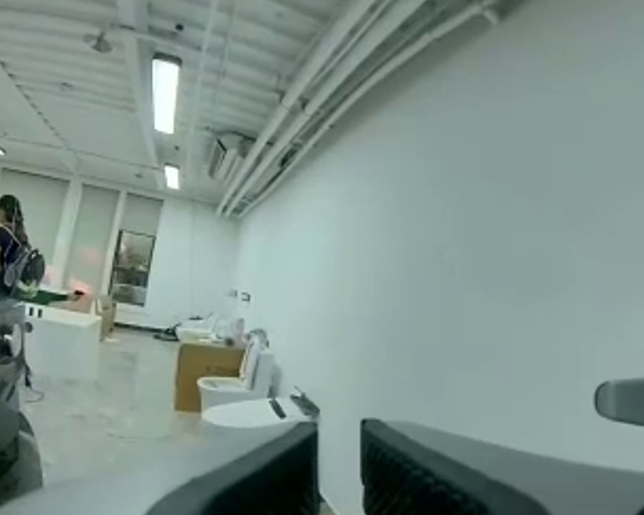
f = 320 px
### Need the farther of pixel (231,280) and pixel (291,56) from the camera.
pixel (231,280)

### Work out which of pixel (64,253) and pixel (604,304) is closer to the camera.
pixel (604,304)

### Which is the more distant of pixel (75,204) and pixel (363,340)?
pixel (75,204)

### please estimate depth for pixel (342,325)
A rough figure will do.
1.8 meters

